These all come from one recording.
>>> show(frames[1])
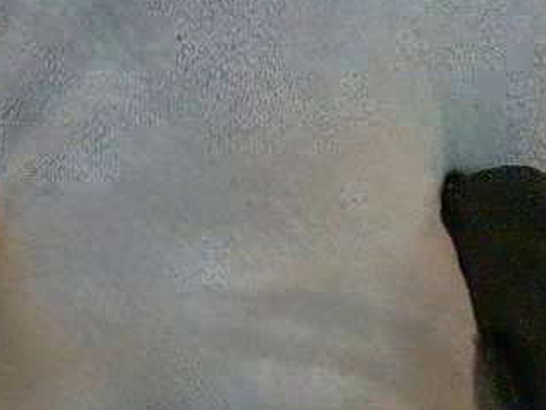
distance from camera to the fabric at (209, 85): 9.0cm
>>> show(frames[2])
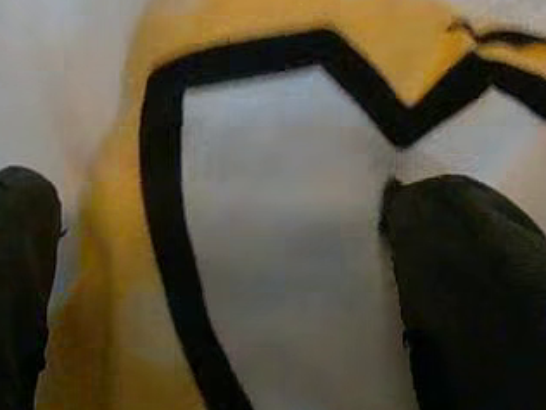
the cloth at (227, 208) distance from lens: 10.2cm
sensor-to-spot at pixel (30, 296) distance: 8.9cm
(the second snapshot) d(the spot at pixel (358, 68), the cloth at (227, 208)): 3.0cm
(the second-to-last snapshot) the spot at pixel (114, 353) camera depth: 8.7cm
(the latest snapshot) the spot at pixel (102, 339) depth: 9.9cm
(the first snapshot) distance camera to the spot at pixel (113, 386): 8.5cm
